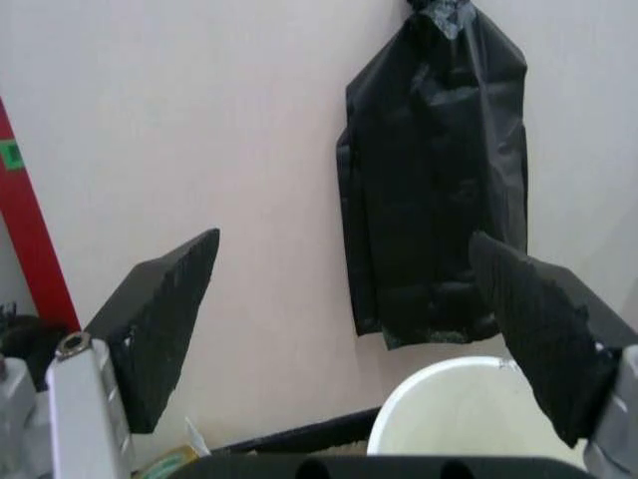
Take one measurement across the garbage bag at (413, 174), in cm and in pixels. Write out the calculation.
Actual span ≈ 30.6 cm
Edge pixels: (338, 174), (526, 174)
Apparent span = 526 - 338 = 188 px
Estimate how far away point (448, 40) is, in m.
0.408
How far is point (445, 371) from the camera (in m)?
0.381
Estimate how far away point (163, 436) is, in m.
0.596
